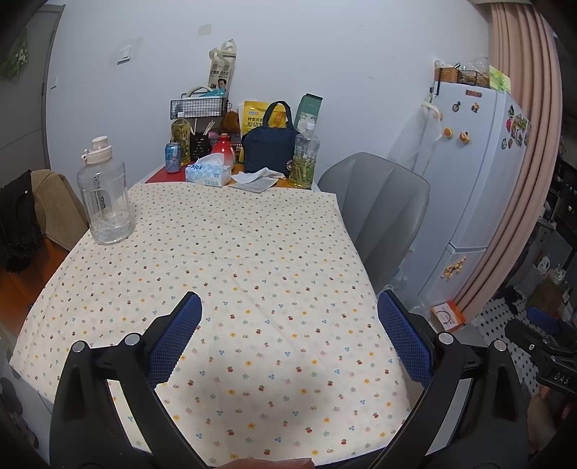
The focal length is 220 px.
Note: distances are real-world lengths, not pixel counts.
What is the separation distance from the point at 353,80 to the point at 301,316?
1158 mm

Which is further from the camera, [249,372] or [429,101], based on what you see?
[429,101]

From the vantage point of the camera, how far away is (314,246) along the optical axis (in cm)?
49.6

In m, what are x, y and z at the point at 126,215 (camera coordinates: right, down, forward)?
(-0.367, -0.035, 0.404)

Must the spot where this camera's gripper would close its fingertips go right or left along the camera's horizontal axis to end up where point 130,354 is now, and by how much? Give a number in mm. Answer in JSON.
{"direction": "left", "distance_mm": 56}

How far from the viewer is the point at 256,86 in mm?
921

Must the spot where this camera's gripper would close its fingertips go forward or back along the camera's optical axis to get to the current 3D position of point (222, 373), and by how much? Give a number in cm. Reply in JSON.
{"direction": "forward", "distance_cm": 10.1}

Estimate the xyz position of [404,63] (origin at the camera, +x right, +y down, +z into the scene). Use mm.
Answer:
(662, -960, 866)

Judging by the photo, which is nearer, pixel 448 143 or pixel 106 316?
pixel 106 316

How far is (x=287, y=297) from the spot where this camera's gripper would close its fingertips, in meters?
0.243

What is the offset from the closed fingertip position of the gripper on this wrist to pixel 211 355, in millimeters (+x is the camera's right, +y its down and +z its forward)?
(-103, 131, 118)

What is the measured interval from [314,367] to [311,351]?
0.026 m

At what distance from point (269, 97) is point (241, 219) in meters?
0.759

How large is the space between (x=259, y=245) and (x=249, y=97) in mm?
853

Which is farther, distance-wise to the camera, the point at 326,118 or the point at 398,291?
the point at 398,291

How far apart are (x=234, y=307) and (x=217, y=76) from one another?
0.990 metres

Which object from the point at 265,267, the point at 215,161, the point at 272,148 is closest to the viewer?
the point at 265,267

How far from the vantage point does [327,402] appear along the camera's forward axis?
215mm

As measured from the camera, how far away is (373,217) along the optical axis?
82.0 cm

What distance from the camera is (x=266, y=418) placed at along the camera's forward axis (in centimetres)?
18.9

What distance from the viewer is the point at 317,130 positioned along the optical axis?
3.548ft

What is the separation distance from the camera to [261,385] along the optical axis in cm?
22.6

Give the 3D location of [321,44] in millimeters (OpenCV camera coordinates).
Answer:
(167, -942, 821)

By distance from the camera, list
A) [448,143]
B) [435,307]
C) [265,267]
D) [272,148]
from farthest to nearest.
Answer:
[435,307], [448,143], [272,148], [265,267]

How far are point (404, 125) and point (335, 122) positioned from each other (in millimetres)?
442

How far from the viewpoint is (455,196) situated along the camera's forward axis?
89.9cm

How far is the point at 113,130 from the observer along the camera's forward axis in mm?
880
